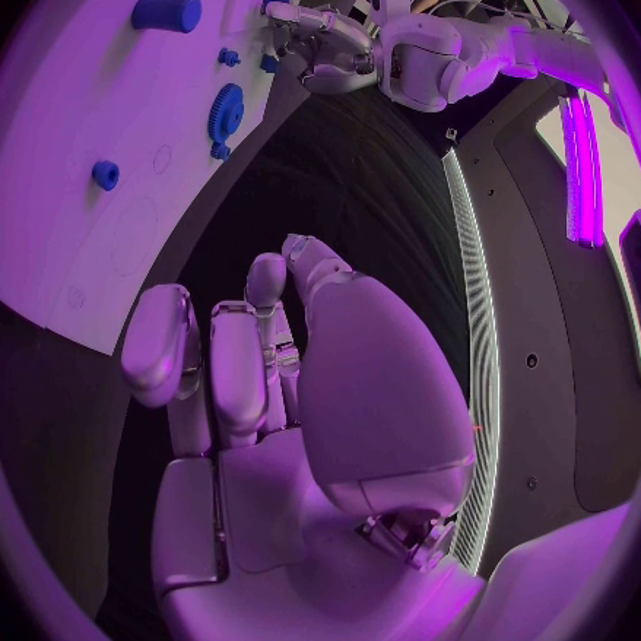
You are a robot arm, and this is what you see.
[request] Depth estimate for the point at 171,180, please. (Unit: m) Round it.
[reply] 0.15
[request] Distance between the point at 248,143 and the point at 175,197 please
(Unit: m) Round it.
[reply] 0.24
[request] Of the point at 167,148 and the point at 276,95, which lies nearer to the camera?
[reply] point at 167,148
[request] Tell me the distance from the viewpoint to the point at 183,265. (Unit: m) Round it.
[reply] 0.29
[request] Next: the point at 175,197 or the point at 248,143, which is closer to the camera?
[reply] point at 175,197
[request] Give me the direct distance from the point at 171,180 to the point at 183,265. (Unit: m) Round it.
[reply] 0.18
[request] Can you tell how far the point at 229,183 is from the camera, in m? Round it.
[reply] 0.34
